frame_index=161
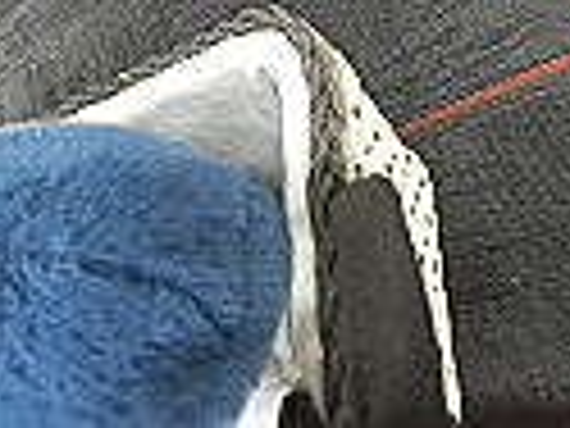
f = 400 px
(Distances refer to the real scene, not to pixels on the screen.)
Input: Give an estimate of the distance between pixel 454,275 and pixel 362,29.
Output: 25.6 cm.
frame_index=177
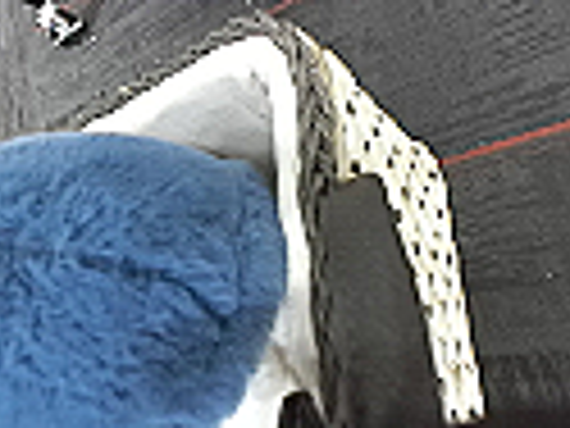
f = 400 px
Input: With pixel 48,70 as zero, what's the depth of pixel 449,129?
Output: -43.3 cm.
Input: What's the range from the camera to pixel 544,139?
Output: 46.6 cm.
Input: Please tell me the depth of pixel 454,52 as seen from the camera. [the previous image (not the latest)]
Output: 36.5 cm.
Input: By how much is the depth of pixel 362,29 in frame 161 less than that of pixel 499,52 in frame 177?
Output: 8.5 cm.
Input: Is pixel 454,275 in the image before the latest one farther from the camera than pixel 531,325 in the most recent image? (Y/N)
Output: N.
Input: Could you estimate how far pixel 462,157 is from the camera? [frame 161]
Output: 35.9 cm.
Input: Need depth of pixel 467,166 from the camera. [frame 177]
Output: 50.4 cm.
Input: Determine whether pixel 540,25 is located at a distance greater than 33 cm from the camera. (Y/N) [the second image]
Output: Y.
